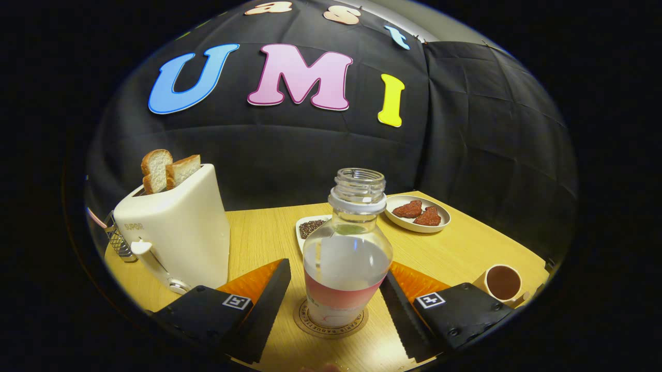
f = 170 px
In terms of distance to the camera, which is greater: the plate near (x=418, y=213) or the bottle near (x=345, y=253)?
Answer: plate
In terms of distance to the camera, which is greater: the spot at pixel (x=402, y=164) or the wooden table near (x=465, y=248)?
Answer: spot at pixel (x=402, y=164)
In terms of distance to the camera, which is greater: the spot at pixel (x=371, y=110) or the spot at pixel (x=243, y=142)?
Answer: spot at pixel (x=371, y=110)
